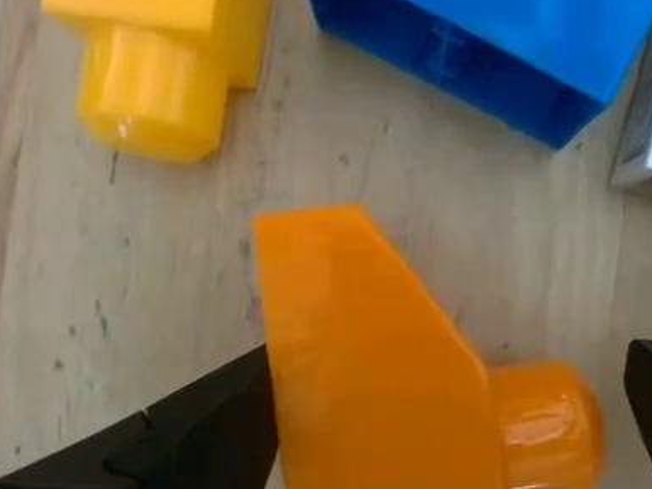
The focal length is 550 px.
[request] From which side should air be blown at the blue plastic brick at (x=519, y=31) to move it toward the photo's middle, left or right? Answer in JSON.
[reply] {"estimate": "right"}
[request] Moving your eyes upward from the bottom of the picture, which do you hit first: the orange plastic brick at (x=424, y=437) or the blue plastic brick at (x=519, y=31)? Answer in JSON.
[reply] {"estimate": "the orange plastic brick"}
